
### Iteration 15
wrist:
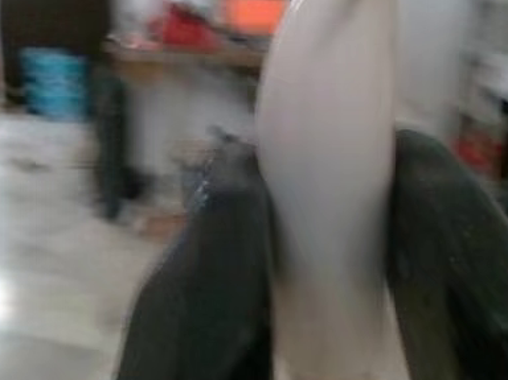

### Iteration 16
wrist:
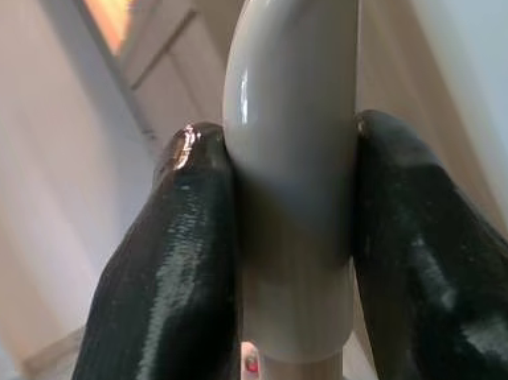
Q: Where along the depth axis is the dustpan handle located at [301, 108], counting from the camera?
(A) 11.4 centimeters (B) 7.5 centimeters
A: (B)
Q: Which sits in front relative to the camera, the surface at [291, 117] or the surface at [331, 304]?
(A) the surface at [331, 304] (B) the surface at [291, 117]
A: (B)
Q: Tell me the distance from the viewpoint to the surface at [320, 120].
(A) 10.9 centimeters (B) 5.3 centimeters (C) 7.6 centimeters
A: (C)
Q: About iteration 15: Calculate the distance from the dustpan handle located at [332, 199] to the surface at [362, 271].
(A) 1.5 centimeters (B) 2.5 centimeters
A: (A)
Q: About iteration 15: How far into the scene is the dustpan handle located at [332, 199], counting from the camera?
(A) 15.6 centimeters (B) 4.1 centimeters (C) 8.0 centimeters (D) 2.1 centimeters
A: (C)
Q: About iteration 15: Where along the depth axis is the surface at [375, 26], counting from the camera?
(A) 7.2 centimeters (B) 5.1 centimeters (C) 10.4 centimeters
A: (A)
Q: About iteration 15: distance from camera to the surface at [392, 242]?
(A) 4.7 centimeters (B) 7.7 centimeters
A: (B)
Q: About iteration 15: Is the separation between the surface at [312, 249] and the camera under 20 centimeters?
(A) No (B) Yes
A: (B)
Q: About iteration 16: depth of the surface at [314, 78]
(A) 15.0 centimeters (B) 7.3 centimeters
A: (B)
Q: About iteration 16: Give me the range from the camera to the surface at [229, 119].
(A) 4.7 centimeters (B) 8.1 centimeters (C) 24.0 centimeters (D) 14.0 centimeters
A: (B)
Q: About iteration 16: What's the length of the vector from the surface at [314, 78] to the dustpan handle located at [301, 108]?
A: 0.5 centimeters.
